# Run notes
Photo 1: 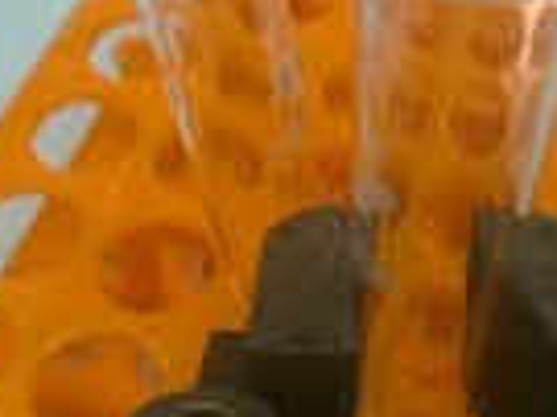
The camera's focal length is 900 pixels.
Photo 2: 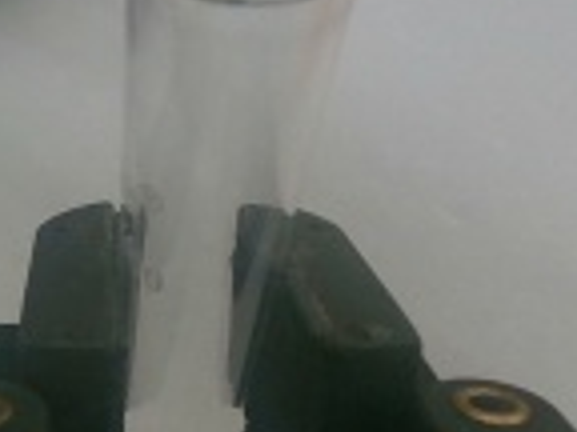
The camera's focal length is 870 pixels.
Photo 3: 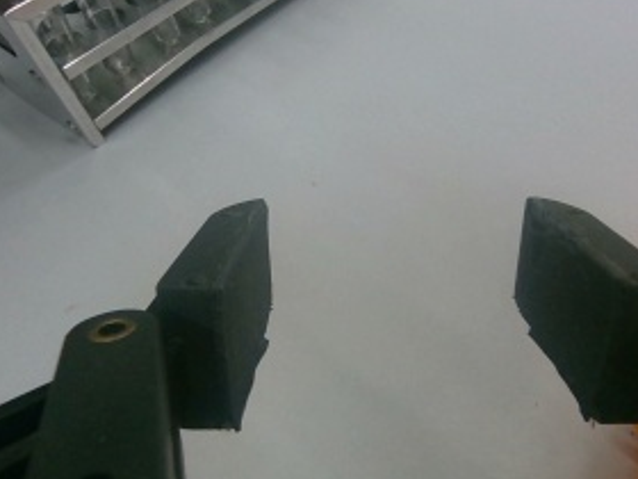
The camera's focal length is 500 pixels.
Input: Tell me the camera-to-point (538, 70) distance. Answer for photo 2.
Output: about 247 millimetres
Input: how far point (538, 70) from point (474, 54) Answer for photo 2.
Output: about 17 millimetres
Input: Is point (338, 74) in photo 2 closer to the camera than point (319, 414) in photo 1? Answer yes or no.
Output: no
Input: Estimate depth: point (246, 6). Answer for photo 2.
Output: about 66 millimetres
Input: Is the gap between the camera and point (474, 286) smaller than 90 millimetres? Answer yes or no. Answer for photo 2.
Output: no
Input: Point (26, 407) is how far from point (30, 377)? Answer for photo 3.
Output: about 143 millimetres
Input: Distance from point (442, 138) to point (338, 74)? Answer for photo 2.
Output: about 32 millimetres
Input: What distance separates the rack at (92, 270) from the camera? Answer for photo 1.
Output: about 138 millimetres
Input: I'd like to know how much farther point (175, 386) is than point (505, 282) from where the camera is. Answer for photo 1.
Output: about 44 millimetres
